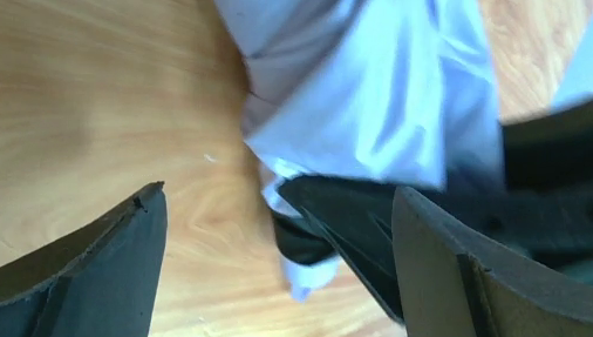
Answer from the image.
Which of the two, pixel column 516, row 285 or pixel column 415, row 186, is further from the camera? Pixel column 415, row 186
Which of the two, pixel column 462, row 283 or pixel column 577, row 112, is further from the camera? Pixel column 577, row 112
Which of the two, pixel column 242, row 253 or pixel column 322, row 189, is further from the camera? Pixel column 242, row 253
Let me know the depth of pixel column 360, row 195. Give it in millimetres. 191 millimetres
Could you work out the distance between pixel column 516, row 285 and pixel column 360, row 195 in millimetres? 110 millimetres
